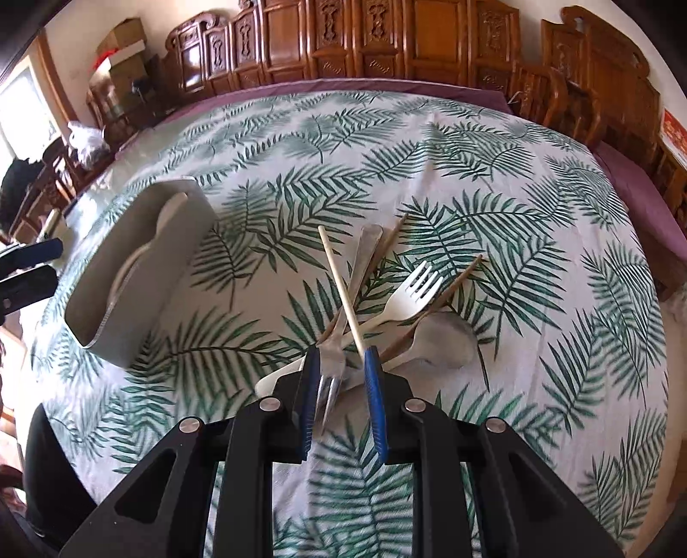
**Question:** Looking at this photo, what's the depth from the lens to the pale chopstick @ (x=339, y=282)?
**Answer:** 19.5 cm

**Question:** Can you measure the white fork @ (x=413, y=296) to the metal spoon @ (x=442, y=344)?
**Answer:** 4.0 cm

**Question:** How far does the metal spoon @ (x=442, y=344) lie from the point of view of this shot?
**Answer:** 17.0 cm

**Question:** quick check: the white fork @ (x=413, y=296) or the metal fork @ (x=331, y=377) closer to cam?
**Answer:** the metal fork

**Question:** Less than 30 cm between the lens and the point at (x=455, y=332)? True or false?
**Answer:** true

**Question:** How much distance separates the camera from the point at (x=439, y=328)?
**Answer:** 17.5 cm

